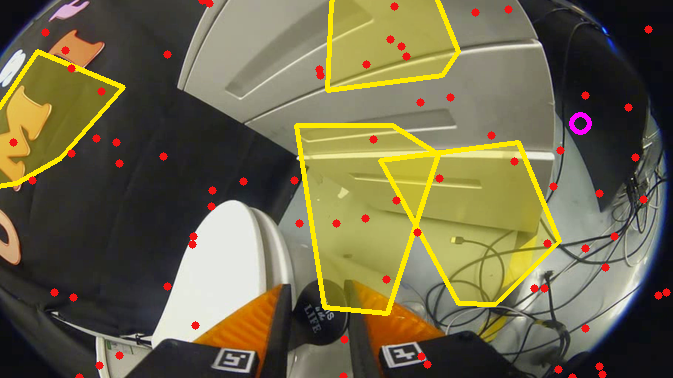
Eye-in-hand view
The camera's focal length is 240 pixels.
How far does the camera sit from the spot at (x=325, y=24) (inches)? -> 6.2 inches
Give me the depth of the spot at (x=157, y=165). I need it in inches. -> 30.6 inches
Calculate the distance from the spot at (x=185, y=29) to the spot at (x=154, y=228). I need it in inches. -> 41.2 inches
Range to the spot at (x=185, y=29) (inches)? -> 25.0 inches
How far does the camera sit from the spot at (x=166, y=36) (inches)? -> 23.3 inches
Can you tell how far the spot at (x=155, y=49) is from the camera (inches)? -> 23.1 inches
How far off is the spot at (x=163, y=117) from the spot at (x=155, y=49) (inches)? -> 14.6 inches
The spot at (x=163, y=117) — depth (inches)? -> 29.2 inches
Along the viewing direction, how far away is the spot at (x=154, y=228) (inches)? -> 32.1 inches
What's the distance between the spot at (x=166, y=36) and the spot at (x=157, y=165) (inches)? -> 26.4 inches
